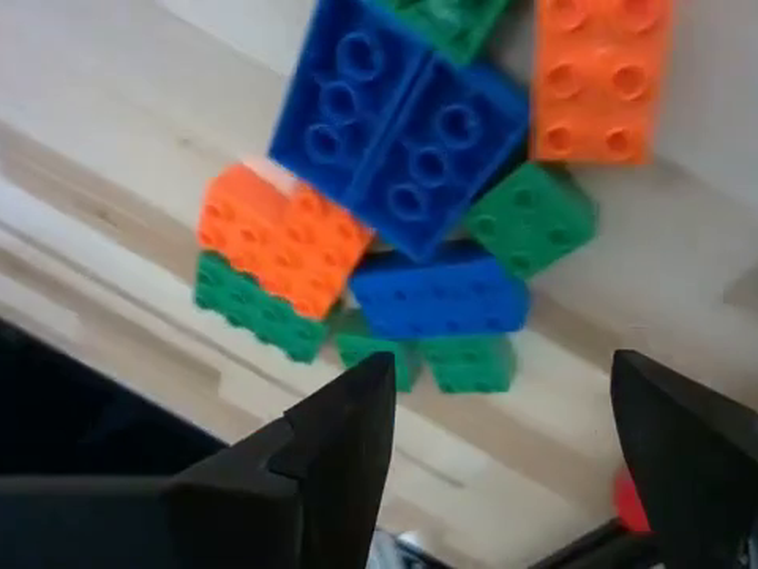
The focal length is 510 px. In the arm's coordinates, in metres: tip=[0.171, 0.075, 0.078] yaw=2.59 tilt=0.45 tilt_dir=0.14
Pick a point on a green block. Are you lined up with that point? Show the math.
Green block: pixel (531, 222)
Where the gripper would land: (557, 234)
Offset right in the picture ≈ -0.008 m
Offset up in the picture ≈ 0.002 m
Picture right, in the arm's axes = (cos(yaw), sin(yaw)) = (cos(2.59), sin(2.59)) = (-0.852, 0.524)
Picture up, in the arm's axes = (-sin(yaw), cos(yaw)) = (-0.524, -0.852)
Move = offset right × picture right + offset up × picture up = -0.008 × (-0.852, 0.524) + 0.002 × (-0.524, -0.852) = (0.006, -0.006) m
Target = tip + move = (0.171, 0.075) + (0.006, -0.006) = (0.177, 0.069) m
Length of the move = √(0.006² + (-0.006)²) = 0.008 m
Lined up (within 0.02 m)? 0.008 < 0.02, so yes
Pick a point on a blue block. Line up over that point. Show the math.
Blue block: pixel (450, 297)
Where the gripper would land: (557, 234)
Offset right in the picture ≈ -0.034 m
Offset up in the picture ≈ -0.033 m
Picture right, in the arm's axes = (cos(yaw), sin(yaw)) = (cos(2.59), sin(2.59)) = (-0.852, 0.524)
Picture up, in the arm's axes = (-sin(yaw), cos(yaw)) = (-0.524, -0.852)
Move = offset right × picture right + offset up × picture up = -0.034 × (-0.852, 0.524) + (-0.033) × (-0.524, -0.852) = (0.046, 0.010) m
Target = tip + move = (0.171, 0.075) + (0.046, 0.010) = (0.217, 0.085) m
Length of the move = √(0.046² + 0.010²) = 0.047 m
Lined up before the move (within 0.02 m)? 0.047 ≥ 0.02, so no
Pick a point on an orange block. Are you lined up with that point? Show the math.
Orange block: pixel (600, 37)
Where the gripper would land: (557, 234)
Offset right in the picture ≈ 0.004 m
Offset up in the picture ≈ 0.056 m
Picture right, in the arm's axes = (cos(yaw), sin(yaw)) = (cos(2.59), sin(2.59)) = (-0.852, 0.524)
Picture up, in the arm's axes = (-sin(yaw), cos(yaw)) = (-0.524, -0.852)
Move = offset right × picture right + offset up × picture up = 0.004 × (-0.852, 0.524) + 0.056 × (-0.524, -0.852) = (-0.033, -0.046) m
Target = tip + move = (0.171, 0.075) + (-0.033, -0.046) = (0.138, 0.029) m
Length of the move = √((-0.033)² + (-0.046)²) = 0.057 m
Lined up (within 0.02 m)? 0.057 ≥ 0.02, so no
